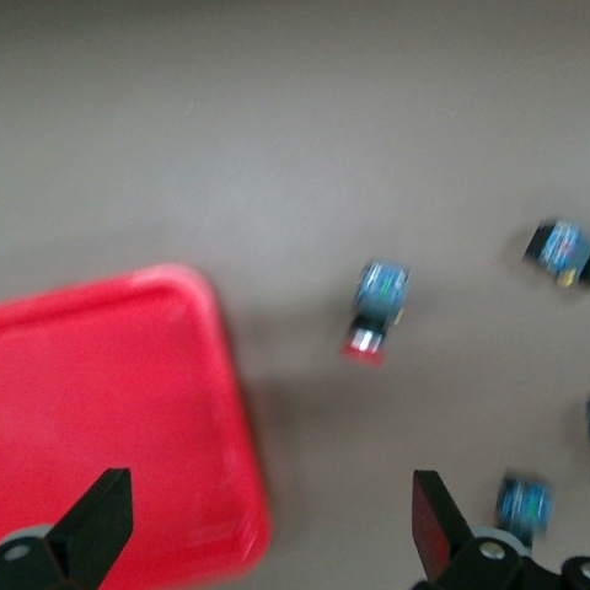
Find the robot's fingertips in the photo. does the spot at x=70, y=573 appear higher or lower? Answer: The spot at x=70, y=573 is lower in the photo.
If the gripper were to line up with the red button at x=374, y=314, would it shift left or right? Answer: Confirmed: right.
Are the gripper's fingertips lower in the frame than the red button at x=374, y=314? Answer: Yes.
